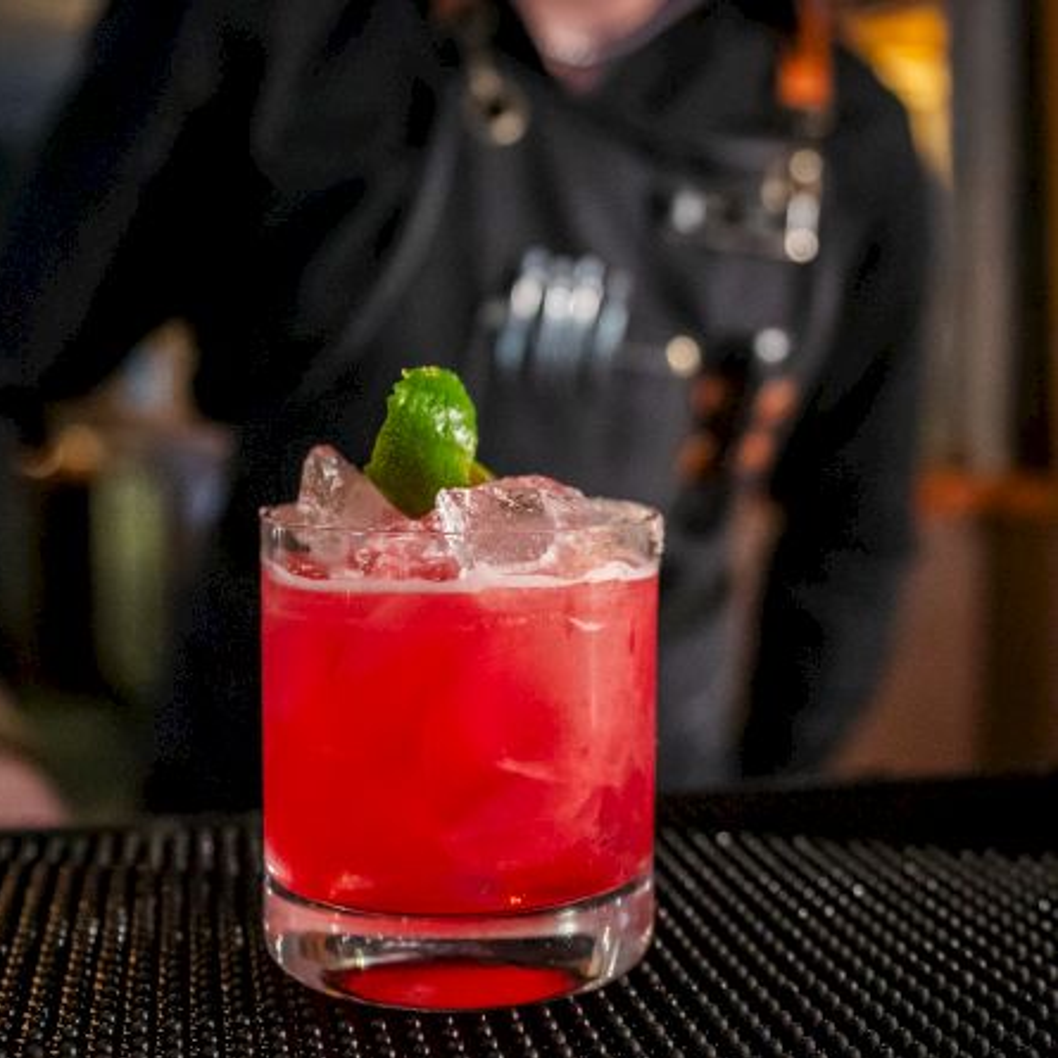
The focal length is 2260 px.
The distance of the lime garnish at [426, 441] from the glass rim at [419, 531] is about 1.9 centimeters.
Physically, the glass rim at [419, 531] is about 8.8 centimeters in length.
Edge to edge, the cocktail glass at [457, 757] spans 8.2 centimeters.
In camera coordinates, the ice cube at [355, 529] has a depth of 47.6 centimeters.
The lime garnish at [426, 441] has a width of 2.5 centimeters.
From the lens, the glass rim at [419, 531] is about 47.2 centimeters away.
